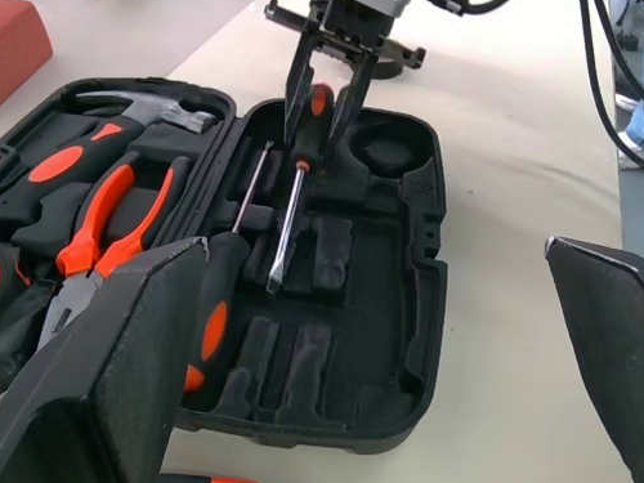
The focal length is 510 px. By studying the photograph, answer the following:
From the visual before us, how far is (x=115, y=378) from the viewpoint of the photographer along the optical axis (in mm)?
63

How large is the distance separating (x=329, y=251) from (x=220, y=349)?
7.9 cm

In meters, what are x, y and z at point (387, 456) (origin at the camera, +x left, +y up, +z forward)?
(-0.029, -0.097, 0.231)

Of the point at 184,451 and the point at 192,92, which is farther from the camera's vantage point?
the point at 192,92

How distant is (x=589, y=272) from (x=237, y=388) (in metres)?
0.174

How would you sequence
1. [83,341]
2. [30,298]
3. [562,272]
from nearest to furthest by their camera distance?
[83,341]
[562,272]
[30,298]

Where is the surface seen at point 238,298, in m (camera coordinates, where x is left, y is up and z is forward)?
(0.045, -0.031, 0.278)

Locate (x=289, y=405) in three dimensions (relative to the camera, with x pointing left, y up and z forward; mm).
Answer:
(14, -71, 221)

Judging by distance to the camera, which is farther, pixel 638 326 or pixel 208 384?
pixel 208 384

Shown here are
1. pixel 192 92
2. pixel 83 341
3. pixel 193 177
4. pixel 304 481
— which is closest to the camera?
pixel 83 341

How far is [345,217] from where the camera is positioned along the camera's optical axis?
1.064ft

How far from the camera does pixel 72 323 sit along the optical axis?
6.9 centimetres

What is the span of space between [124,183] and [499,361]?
24.5 cm

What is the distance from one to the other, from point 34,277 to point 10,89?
9.54 inches

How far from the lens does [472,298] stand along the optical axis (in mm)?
294

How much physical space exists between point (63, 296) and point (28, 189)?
88 mm

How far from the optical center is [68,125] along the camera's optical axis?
0.360 metres

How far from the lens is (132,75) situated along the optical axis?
462mm

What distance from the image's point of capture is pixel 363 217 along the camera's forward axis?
32.4 centimetres

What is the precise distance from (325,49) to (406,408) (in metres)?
0.204

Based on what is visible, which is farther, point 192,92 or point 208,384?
point 192,92

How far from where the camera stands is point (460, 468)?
0.745ft

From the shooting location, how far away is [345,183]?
1.063 ft
